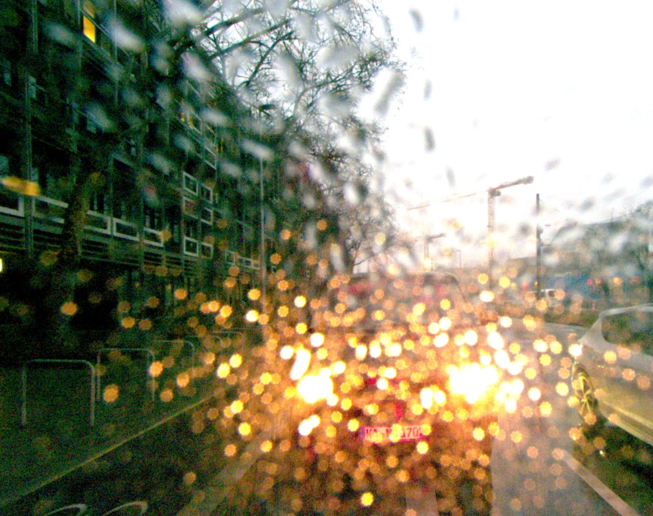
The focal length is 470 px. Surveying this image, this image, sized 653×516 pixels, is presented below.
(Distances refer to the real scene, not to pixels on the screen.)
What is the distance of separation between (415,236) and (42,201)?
48.6 metres

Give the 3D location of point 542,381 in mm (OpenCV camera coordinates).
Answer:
(4205, 2369, 8217)

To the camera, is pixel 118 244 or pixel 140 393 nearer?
pixel 140 393

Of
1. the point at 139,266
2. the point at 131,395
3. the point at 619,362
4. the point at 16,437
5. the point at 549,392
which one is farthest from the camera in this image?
the point at 139,266

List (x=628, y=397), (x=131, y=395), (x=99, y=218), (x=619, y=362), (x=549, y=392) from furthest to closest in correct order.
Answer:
1. (x=99, y=218)
2. (x=131, y=395)
3. (x=549, y=392)
4. (x=619, y=362)
5. (x=628, y=397)

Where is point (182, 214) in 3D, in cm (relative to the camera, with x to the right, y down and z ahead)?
(-829, -248, 3106)

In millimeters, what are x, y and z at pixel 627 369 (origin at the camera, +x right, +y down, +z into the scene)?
(2988, 1081, 4072)

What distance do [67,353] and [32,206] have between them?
335 inches

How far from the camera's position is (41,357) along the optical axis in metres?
12.4

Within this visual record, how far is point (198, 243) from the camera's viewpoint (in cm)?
3297

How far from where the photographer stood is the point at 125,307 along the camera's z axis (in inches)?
1027

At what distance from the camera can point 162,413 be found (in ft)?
25.4

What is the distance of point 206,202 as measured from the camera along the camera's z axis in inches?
1356

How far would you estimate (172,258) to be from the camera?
3090cm

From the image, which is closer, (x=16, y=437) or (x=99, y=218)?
(x=16, y=437)

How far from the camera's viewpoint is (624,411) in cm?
408

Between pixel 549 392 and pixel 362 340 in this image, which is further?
pixel 549 392

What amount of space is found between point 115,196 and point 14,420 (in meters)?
20.3

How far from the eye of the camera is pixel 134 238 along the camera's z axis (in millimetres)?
25090

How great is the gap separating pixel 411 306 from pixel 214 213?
3189 centimetres

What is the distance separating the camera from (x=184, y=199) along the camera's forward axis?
31.2 metres

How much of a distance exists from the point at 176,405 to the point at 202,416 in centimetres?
96

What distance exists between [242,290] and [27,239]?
1087 inches
